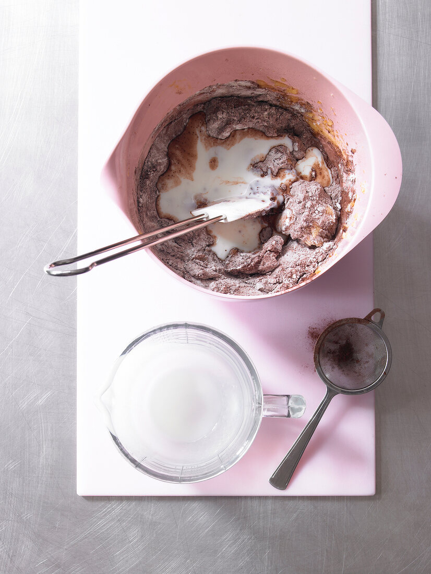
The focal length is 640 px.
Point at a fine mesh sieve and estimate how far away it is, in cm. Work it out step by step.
Pixel: (341, 374)
Opposite edges: (276, 488), (379, 309)
Apparent size = √((379 - 276)² + (488 - 309)²) = 207 px
True size ≈ 22.0 cm
Distance from the camera = focal length · true size / apparent size = 640 · 22.0 / 207 = 68.0 cm
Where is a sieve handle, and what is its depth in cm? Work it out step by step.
Pixel: (299, 446)
Opposite edges: (275, 487), (332, 391)
Apparent size = √((332 - 275)² + (487 - 391)²) = 112 px
True size ≈ 11.9 cm
Distance from the camera = focal length · true size / apparent size = 640 · 11.9 / 112 = 68.0 cm
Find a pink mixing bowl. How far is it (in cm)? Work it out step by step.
Pixel: (296, 89)
Opposite edges: (138, 112), (399, 155)
Apparent size = √((399 - 138)² + (155 - 112)²) = 265 px
True size ≈ 25.0 cm
Distance from the camera = focal length · true size / apparent size = 640 · 25.0 / 265 = 60.4 cm
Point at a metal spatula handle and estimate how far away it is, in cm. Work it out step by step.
Pixel: (140, 237)
Opposite edges: (45, 272), (223, 215)
Apparent size = √((223 - 45)² + (272 - 215)²) = 187 px
True size ≈ 16.4 cm
Distance from the camera = focal length · true size / apparent size = 640 · 16.4 / 187 = 56.1 cm
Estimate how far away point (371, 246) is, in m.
0.698
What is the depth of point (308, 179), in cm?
67.2
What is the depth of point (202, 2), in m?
0.695
